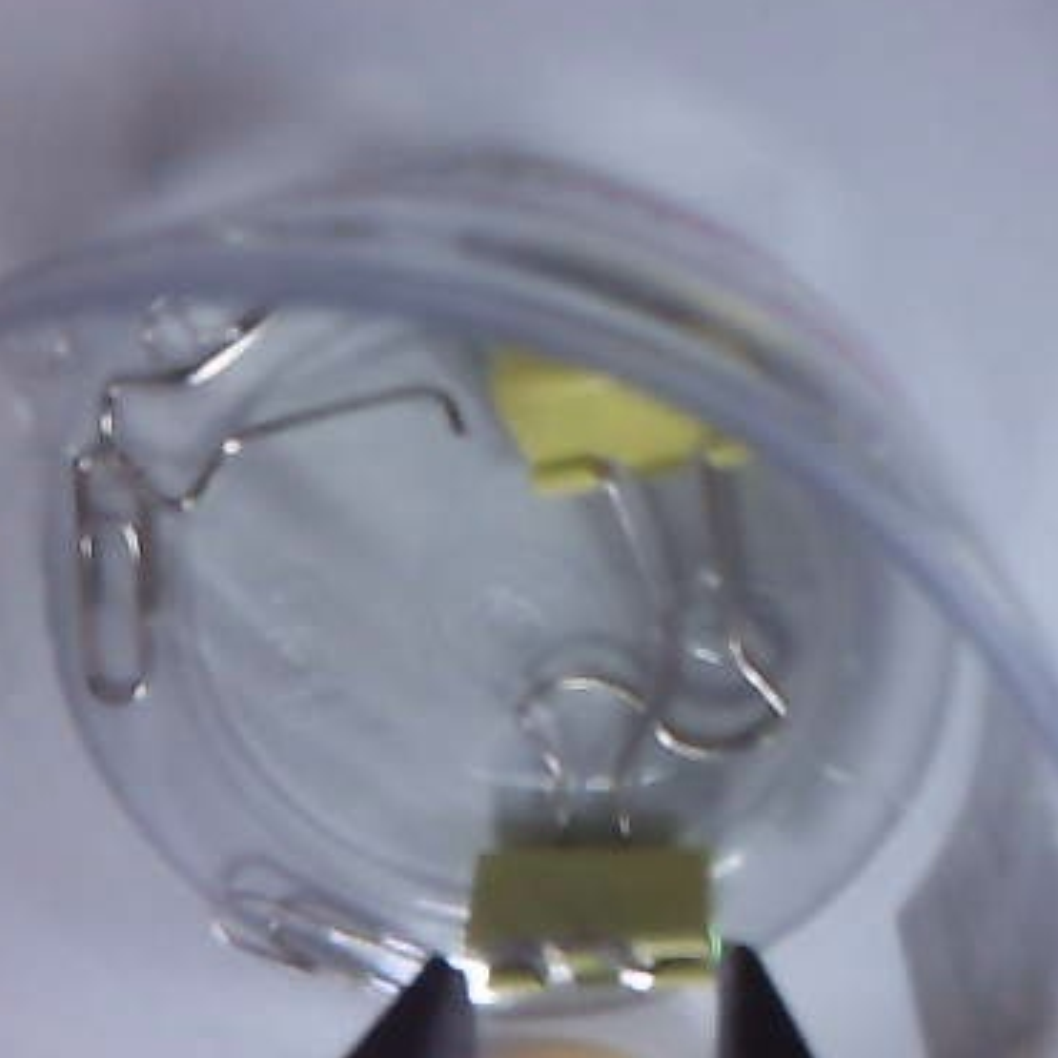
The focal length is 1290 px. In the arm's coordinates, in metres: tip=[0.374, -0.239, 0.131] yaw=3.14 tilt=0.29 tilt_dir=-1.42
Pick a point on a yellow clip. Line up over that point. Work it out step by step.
Yellow clip: pixel (593, 916)
Where the gripper would land: (662, 717)
Gap right in the image ~ -0.007 m
Gap up in the image ~ -0.020 m
Image right, in the arm's axes = (cos(yaw), sin(yaw)) = (cos(3.14), sin(3.14)) = (-1.000, 0.002)
Image up, in the arm's axes = (-sin(yaw), cos(yaw)) = (-0.002, -1.000)
Move = gap right * image right + gap up * image up = -0.007 * (-1.000, 0.002) + (-0.020) * (-0.002, -1.000) = (0.007, 0.020) m
Goal = tip + move = (0.374, -0.239) + (0.007, 0.020) = (0.381, -0.219) m
Length of the move = sqrt(0.007**2 + 0.020**2) = 0.021 m
Lined up to begin with (within 0.02 m)? 0.021 >= 0.02, so no
